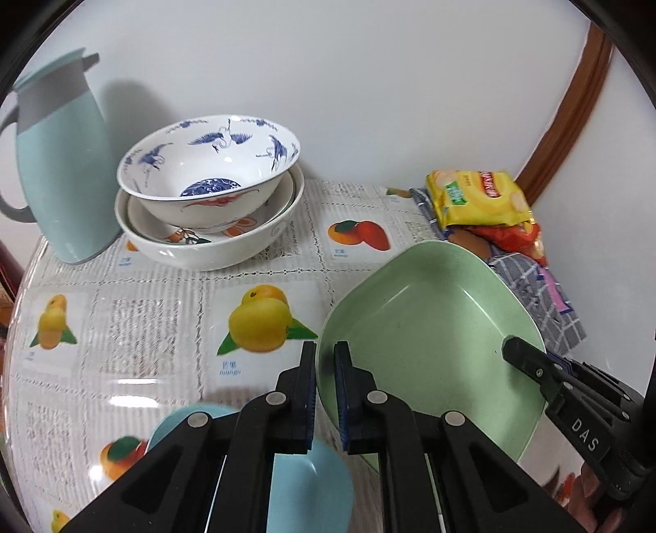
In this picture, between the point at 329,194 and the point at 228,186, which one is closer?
the point at 228,186

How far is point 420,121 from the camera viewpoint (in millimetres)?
320

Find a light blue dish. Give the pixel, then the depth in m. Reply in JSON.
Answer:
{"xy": [312, 483], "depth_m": 0.138}

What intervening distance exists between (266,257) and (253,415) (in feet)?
0.677

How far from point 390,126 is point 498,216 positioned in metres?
0.218

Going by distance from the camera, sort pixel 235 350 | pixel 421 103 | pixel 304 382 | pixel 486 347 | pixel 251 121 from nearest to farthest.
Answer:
1. pixel 304 382
2. pixel 486 347
3. pixel 235 350
4. pixel 251 121
5. pixel 421 103

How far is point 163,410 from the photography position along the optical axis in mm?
152

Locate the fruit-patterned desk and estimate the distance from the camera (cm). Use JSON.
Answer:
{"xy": [164, 311], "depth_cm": 19.7}

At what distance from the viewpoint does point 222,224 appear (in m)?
0.192

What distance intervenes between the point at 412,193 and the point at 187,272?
1.220ft

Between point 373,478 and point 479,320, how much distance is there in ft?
0.504

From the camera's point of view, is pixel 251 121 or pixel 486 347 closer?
pixel 486 347

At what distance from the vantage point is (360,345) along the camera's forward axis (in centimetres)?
14.7

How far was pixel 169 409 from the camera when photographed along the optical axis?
0.505ft

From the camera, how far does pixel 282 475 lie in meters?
0.142

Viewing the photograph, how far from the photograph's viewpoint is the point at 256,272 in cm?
24.2

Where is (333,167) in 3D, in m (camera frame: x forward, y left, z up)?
(0.364, -0.015, 0.185)

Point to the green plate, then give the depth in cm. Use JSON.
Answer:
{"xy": [425, 328], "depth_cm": 16.0}

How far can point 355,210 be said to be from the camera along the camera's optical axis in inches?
13.39

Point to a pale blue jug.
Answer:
[61,172]

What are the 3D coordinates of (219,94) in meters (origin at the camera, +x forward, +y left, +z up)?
(0.226, 0.129, 0.236)
